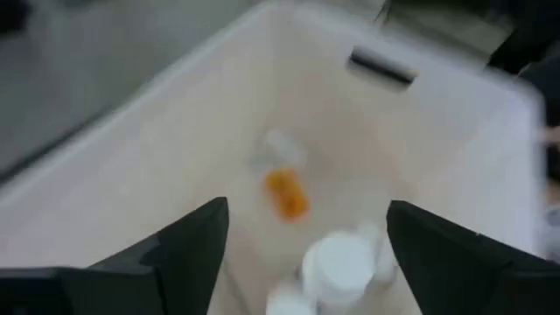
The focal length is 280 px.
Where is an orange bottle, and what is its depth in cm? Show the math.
Pixel: (287, 192)
Opposite edges: (276, 169), (298, 219)
Span in the image = √((298 - 276)² + (219 - 169)²) = 55 px
Actual span ≈ 8.1 cm
Depth = focal length · actual span / span in the image = 280 · 8.1 / 55 = 41.2 cm
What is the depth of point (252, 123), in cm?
41.6
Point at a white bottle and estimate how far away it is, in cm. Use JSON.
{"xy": [338, 262], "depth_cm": 23.7}
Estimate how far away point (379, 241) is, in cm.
37.9
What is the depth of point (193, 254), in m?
0.074
